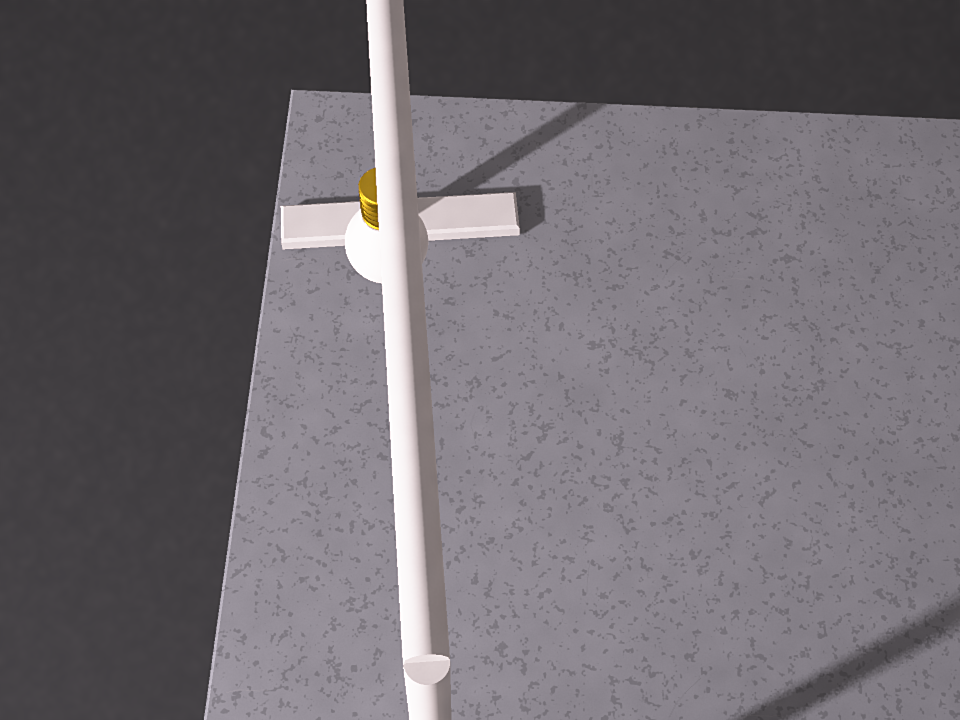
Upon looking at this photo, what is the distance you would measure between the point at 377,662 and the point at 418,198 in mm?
319

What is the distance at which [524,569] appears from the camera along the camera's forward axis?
0.869 metres

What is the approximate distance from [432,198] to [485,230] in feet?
0.143

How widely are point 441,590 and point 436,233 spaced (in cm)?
57.5

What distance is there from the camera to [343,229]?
38.20 inches

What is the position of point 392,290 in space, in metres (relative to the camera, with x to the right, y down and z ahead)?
(-0.028, -0.022, 0.463)

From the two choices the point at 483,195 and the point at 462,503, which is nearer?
the point at 462,503

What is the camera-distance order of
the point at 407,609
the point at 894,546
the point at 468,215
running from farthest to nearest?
the point at 468,215 → the point at 894,546 → the point at 407,609

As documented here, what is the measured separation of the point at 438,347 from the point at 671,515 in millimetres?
186

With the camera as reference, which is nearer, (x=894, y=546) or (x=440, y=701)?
(x=440, y=701)

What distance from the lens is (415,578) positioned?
1.364ft

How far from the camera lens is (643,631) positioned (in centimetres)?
85.1

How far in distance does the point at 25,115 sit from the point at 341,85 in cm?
48.2

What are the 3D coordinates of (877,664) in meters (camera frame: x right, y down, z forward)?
(0.232, 0.177, 0.843)

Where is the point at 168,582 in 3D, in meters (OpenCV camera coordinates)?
(-0.398, 0.284, 1.847)

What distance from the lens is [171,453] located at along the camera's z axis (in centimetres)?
193.4

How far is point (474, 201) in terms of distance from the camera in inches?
38.68

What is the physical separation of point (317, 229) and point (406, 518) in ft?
1.862

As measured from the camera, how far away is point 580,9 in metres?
2.316

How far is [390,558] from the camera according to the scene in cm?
87.1

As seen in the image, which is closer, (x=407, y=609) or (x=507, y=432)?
(x=407, y=609)

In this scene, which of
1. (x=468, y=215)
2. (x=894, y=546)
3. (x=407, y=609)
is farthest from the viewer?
(x=468, y=215)

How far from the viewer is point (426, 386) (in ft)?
1.472
